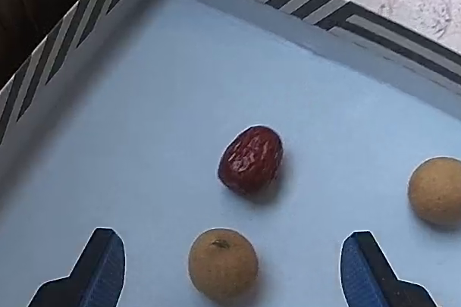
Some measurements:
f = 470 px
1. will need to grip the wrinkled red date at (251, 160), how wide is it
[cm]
2.7 cm.
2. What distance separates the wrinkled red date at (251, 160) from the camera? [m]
0.170 m.
